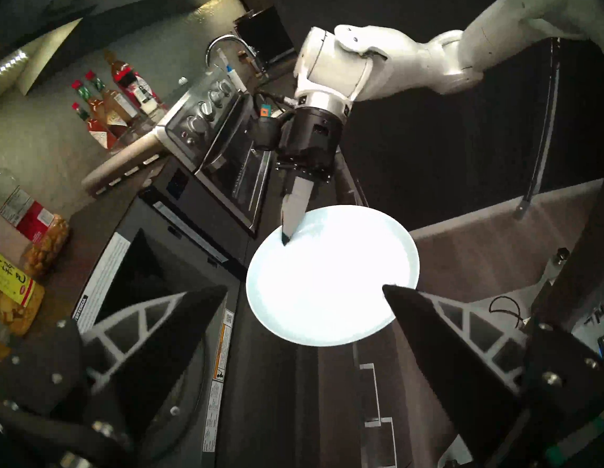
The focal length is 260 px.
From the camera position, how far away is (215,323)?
1.633 ft

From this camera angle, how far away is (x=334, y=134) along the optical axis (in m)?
0.312

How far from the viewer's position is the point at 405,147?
98.9 cm

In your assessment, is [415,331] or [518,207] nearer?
[415,331]

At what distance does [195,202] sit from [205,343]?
10.49 inches

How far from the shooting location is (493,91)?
79.1cm

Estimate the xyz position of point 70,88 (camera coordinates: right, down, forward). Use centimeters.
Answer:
(-69.2, -42.4, 59.6)

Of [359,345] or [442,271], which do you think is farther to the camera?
[442,271]

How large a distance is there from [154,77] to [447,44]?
1112 mm

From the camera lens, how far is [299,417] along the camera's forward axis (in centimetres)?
37.3

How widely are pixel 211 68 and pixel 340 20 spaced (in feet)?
1.231

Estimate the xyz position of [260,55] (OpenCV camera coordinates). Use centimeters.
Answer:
(-31.7, -134.8, 178.0)

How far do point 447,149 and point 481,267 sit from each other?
2.013ft

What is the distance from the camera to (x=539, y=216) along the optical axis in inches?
45.96

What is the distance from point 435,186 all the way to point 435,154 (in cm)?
19.4

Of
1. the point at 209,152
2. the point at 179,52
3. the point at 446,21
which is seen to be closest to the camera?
the point at 209,152

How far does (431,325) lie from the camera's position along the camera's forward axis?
8.1 cm

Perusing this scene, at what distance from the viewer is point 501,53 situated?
33.1cm

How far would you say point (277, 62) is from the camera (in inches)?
70.75

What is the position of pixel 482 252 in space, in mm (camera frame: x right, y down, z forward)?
(918, 102, 1217)

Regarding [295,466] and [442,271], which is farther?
[442,271]

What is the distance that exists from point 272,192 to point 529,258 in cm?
125.9

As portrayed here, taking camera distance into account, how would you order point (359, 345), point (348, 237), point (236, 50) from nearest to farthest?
point (348, 237), point (359, 345), point (236, 50)
